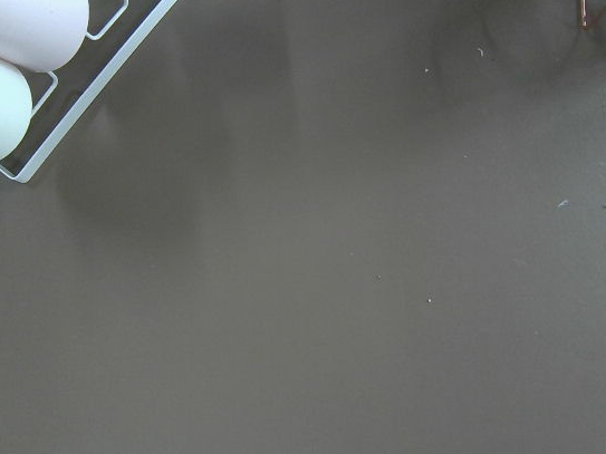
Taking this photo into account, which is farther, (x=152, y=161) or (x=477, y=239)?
(x=152, y=161)

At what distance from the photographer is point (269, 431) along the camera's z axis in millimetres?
391

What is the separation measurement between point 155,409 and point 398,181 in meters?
0.26

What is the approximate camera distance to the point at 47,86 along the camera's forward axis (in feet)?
1.45

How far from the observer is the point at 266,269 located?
0.41 metres

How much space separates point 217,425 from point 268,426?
0.04 meters

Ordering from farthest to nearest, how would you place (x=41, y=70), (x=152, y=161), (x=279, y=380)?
(x=152, y=161) → (x=279, y=380) → (x=41, y=70)

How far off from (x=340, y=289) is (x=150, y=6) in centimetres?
28.7

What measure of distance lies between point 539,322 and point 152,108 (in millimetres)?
350

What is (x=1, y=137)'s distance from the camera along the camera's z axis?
0.34 metres

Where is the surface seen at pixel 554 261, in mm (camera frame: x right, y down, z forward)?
(192, 26, 390)

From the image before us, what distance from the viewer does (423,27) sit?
0.42 meters

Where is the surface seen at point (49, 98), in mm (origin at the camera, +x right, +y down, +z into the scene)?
(-212, -107, 442)

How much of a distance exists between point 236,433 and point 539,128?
33.3 cm

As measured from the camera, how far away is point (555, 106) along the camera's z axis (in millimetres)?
406

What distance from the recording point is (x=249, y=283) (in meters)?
0.41

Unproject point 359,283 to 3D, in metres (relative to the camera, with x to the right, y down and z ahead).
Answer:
(0.044, 0.044, 0.400)

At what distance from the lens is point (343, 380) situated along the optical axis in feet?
1.28

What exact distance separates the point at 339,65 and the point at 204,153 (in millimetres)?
132

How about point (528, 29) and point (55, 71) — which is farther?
point (55, 71)

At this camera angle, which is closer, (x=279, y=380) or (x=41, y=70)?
(x=41, y=70)

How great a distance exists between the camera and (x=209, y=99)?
1.411 feet

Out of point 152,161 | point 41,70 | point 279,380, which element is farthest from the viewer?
point 152,161
